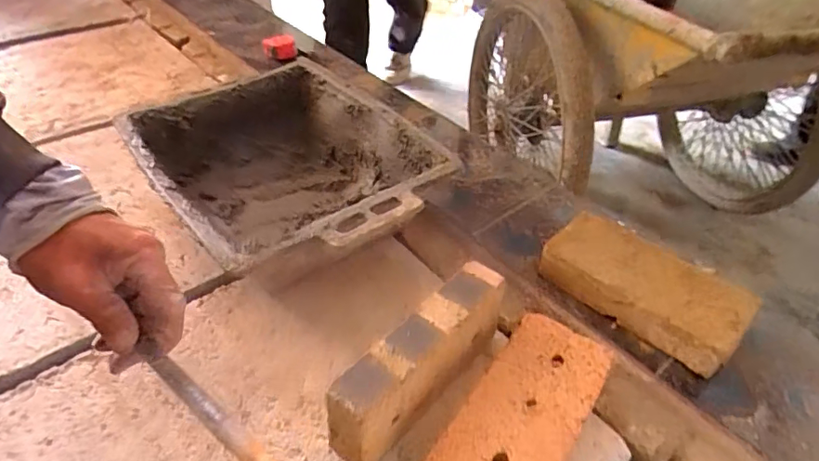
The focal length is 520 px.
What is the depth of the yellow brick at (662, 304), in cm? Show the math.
Edges: (557, 232), (739, 345)
Real size: about 27.1 cm
Size in pixels = sqrt((739 - 557)^2 + (345 - 232)^2) = 214 px
Distance from the camera = focal length * real size / size in pixels = 520 * 27.1 / 214 = 65.9 cm
